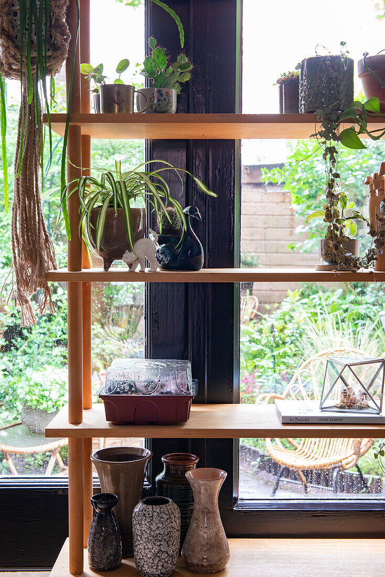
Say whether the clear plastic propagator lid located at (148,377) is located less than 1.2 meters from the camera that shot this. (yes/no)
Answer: No
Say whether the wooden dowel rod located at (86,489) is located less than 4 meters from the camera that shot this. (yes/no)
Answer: Yes
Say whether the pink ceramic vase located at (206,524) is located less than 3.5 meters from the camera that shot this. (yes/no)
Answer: Yes
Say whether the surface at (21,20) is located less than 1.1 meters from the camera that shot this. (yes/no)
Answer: No
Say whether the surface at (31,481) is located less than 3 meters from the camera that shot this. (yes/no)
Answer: Yes
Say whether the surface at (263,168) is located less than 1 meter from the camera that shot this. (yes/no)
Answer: No
